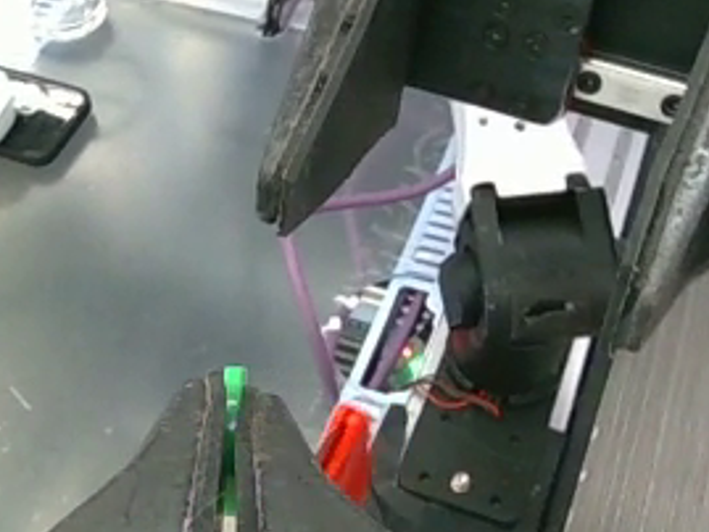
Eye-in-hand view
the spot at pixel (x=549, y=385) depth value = 59.5 cm.
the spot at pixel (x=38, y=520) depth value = 56.1 cm.
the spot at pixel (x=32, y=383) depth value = 61.8 cm.
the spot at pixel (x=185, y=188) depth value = 72.0 cm.
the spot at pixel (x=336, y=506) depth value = 9.6 cm.
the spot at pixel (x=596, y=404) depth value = 61.6 cm.
